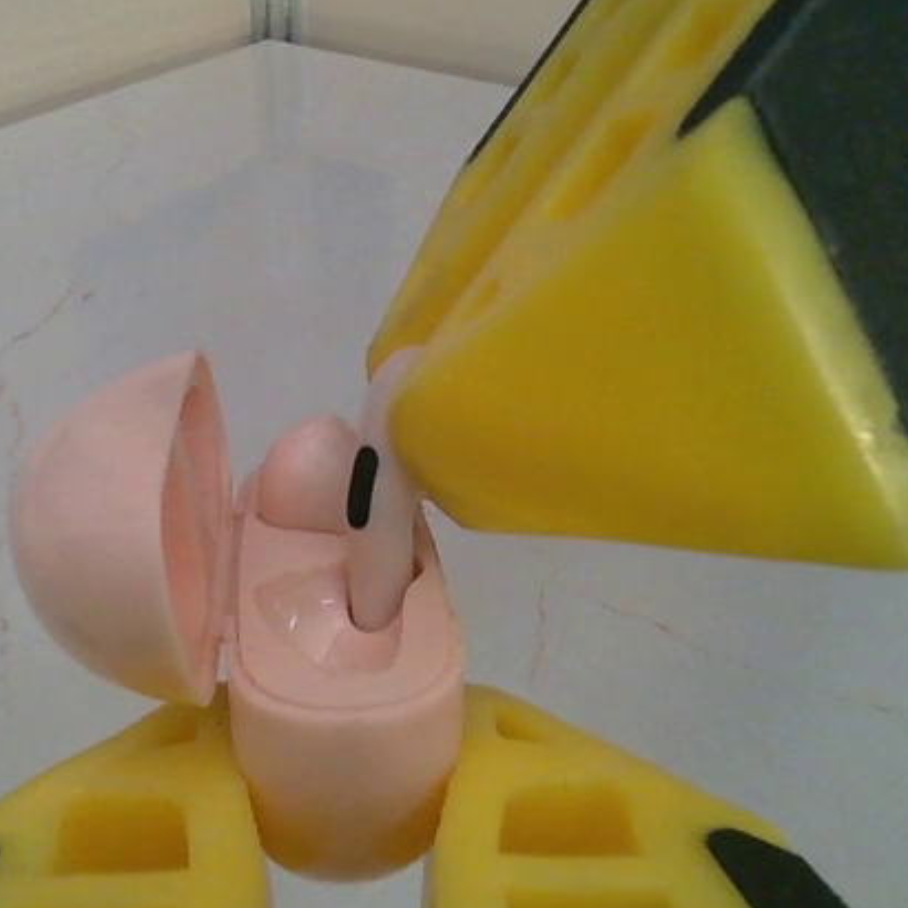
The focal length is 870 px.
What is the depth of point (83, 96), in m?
0.671
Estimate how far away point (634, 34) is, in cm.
8.7
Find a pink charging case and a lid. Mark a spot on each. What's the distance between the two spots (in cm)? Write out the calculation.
Pink charging case: pixel (142, 565), depth ≈ 6.5 cm
Lid: pixel (122, 499), depth ≈ 6.7 cm
Gap in the image plane ≈ 0.5 cm
Depth gap = 6.7 - 6.5 = 0.2 cm
Distance = √(gap in the image plane² + depth gap²) = √(0.5² + 0.2²) = 0.5 cm
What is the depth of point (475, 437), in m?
0.071
